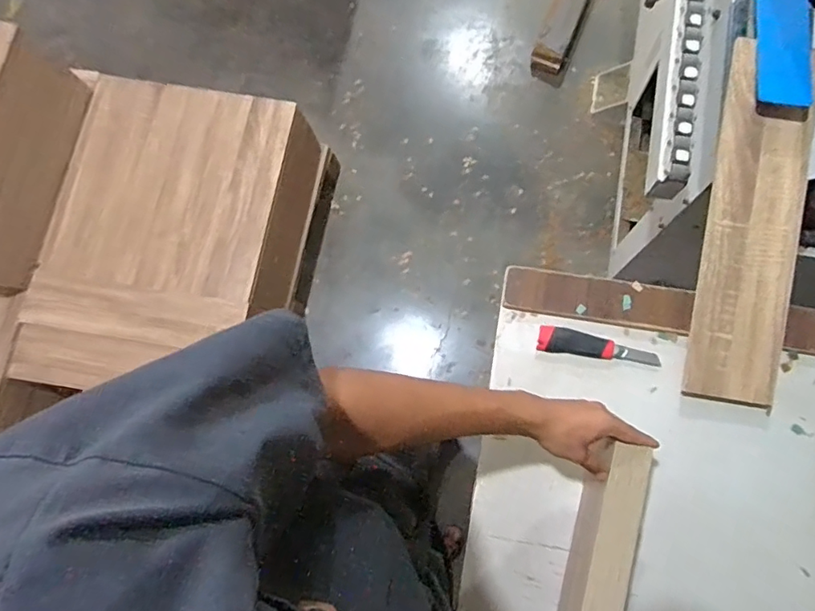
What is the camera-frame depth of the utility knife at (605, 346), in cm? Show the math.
Edges: (536, 340), (658, 356)
Real span parallel to the image plane ≈ 19.4 cm
Apparent span = √((658 - 536)² + (356 - 340)²) = 123 px
Focal length ≈ 520 px
Depth = focal length · real span / apparent span = 520 · 19.4 / 123 = 82.0 cm
